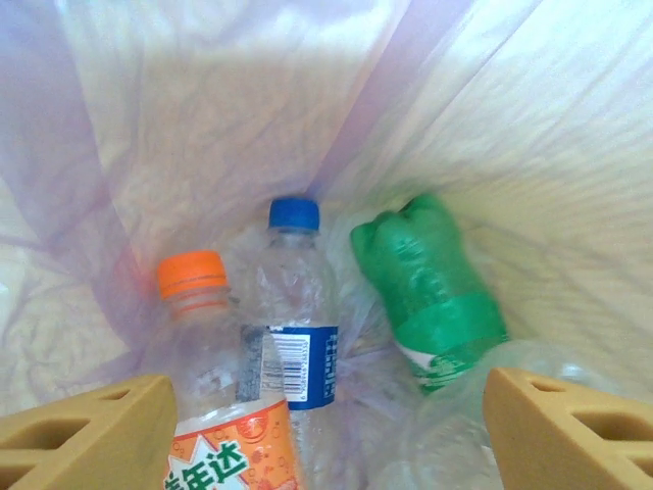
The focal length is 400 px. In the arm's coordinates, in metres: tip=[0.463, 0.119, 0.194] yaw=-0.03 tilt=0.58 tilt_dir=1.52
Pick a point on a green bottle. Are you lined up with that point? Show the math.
Green bottle: at (434, 291)
Going straight down, the gripper lands at: (320, 333)
Error right in the image ≈ 0.061 m
Error up in the image ≈ 0.024 m
Image right, in the arm's axes = (cos(yaw), sin(yaw)) = (cos(-0.03), sin(-0.03)) = (1.000, -0.030)
Image up, in the arm's axes = (-sin(yaw), cos(yaw)) = (0.030, 1.000)
Move = error right × image right + error up × image up = 0.061 × (1.000, -0.030) + 0.024 × (0.030, 1.000) = (0.062, 0.022) m
Goal = tip + move = (0.463, 0.119) + (0.062, 0.022) = (0.525, 0.141) m
Length of the move = √(0.062² + 0.022²) = 0.066 m
Lined up (within 0.02 m)? 0.066 ≥ 0.02, so no
